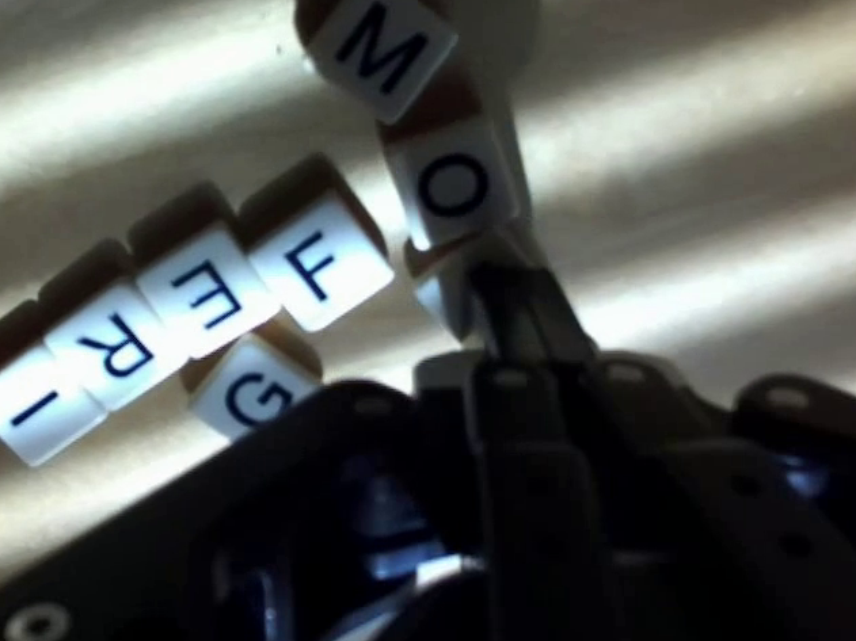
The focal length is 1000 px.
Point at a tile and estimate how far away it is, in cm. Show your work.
Pixel: (381, 45)
Edges: (332, 10), (427, 82)
Size in pixels = sqrt((427 - 332)**2 + (82 - 10)**2) = 119 px
True size ~ 1.9 cm
Depth = focal length * true size / size in pixels = 1000 * 1.9 / 119 = 16.0 cm
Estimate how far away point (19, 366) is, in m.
0.17
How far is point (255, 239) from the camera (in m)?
0.17
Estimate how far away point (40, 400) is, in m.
0.17
